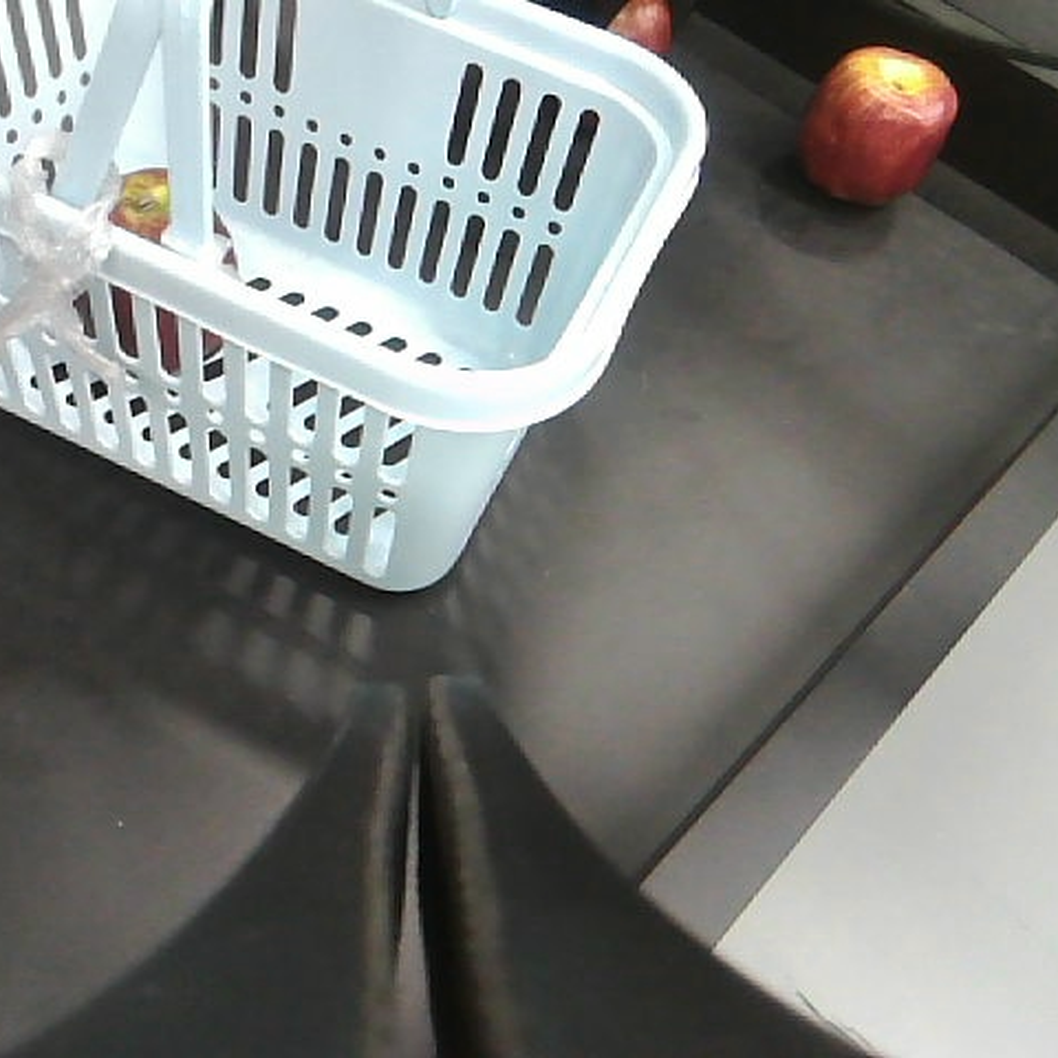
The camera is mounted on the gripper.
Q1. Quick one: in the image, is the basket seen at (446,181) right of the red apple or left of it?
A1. left

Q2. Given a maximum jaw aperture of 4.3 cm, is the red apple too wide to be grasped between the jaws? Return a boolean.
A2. true

